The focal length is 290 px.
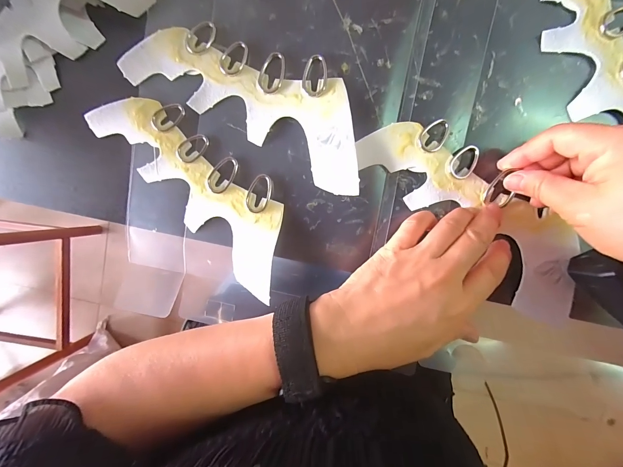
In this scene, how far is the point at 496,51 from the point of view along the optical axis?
8.73 inches

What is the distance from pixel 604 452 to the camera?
0.964 metres

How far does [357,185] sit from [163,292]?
19.9 centimetres

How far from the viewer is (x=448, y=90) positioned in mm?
227

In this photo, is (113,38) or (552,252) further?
(113,38)

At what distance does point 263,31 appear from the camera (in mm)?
237

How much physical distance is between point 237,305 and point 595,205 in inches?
10.55

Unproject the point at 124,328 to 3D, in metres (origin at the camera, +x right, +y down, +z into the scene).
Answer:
(-0.731, 0.372, 1.126)

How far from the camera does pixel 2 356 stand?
122.0cm

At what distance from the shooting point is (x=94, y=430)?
0.552 feet

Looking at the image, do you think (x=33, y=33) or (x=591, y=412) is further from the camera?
(x=591, y=412)

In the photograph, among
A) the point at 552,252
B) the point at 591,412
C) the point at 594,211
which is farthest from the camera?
the point at 591,412

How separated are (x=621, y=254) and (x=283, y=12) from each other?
28.4cm

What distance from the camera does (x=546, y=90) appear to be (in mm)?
220

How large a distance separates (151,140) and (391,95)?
20.5cm

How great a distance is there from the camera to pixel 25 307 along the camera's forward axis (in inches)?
44.21

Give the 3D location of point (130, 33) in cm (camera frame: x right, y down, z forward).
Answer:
(-15.7, -17.3, 24.9)

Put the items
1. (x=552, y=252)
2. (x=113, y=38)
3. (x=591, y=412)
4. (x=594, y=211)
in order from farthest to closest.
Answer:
(x=591, y=412)
(x=113, y=38)
(x=552, y=252)
(x=594, y=211)

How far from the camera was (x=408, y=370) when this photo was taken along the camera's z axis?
242 mm

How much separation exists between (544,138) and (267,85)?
205mm

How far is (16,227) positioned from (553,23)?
1458mm

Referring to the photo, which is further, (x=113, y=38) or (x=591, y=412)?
(x=591, y=412)

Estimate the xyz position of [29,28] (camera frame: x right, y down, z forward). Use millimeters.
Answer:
(-233, -169, 238)
